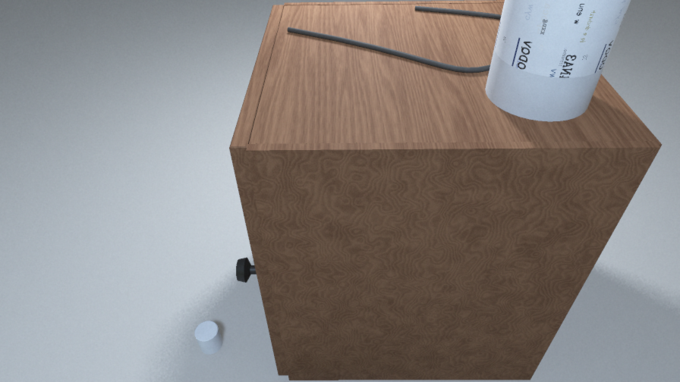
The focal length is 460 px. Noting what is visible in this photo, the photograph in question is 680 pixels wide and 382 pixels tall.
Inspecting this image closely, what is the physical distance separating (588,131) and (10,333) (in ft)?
2.574

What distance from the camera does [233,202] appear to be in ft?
2.855

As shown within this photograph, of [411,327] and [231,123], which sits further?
[231,123]

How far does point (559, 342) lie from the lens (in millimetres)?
649

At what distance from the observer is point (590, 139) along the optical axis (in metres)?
0.363

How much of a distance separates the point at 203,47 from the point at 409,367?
3.721 ft

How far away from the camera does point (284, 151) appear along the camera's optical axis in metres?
0.358

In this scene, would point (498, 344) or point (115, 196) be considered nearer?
point (498, 344)

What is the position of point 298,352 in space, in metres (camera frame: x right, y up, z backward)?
(-0.050, -0.197, -0.564)

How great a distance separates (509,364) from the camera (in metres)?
0.581

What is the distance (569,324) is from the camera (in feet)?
2.198

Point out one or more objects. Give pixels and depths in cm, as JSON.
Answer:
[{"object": "cylinder", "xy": [209, 337], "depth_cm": 62.1}]

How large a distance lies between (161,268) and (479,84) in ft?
1.900

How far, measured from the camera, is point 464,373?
1.960 ft

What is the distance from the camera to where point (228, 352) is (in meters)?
0.644

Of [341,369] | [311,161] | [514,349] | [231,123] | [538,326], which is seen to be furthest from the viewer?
[231,123]

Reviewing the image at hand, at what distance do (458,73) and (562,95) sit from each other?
10.7 cm

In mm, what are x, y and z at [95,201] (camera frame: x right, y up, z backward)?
(-465, -21, -877)
